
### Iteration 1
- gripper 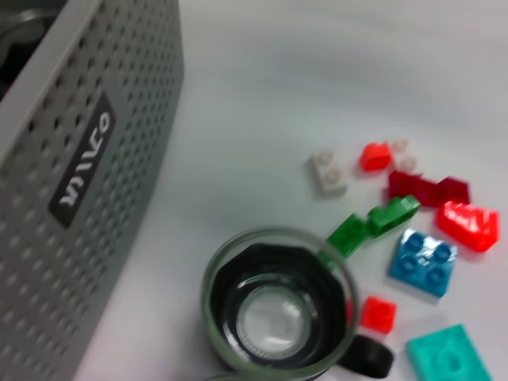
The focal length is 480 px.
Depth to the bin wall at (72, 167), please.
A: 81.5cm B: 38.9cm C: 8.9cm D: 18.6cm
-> D
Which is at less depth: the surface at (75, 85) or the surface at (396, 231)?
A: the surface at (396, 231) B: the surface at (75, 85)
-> B
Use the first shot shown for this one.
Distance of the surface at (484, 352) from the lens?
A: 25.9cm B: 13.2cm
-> A

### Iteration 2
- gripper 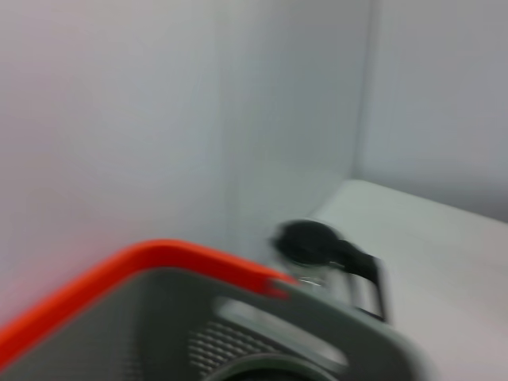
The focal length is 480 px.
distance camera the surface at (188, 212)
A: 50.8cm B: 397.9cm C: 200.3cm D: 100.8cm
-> A

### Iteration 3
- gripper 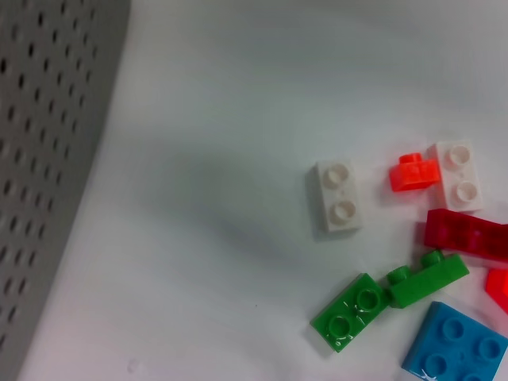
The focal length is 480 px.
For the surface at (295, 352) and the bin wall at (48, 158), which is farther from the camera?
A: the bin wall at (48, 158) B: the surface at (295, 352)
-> B
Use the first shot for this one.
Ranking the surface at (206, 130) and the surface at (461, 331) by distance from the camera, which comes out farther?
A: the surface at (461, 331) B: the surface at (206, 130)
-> B
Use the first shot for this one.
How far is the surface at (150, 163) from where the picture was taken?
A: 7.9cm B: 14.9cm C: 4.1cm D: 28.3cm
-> D
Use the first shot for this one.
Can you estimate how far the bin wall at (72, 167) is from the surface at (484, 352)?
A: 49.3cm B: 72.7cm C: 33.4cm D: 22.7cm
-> D
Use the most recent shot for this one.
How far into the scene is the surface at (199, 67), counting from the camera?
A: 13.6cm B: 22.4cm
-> B
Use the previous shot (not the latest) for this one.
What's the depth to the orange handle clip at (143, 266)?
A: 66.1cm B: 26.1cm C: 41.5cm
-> C
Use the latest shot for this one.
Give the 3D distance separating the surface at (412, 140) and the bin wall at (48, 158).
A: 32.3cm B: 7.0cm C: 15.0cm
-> C
